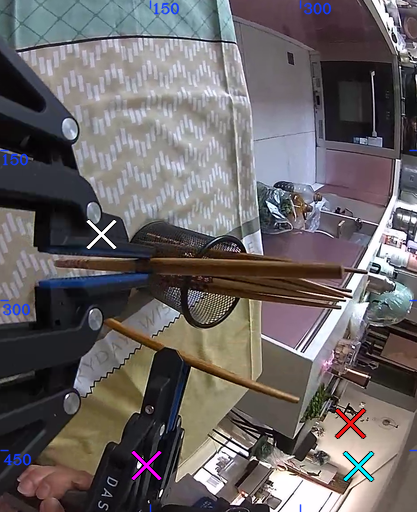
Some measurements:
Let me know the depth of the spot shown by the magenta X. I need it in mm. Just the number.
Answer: 113
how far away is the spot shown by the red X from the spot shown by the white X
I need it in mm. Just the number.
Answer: 5809
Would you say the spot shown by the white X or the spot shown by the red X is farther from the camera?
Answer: spot shown by the red X
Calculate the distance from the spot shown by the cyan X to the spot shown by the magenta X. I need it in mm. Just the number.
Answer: 7408
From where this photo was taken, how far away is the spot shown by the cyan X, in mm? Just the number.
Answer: 4301
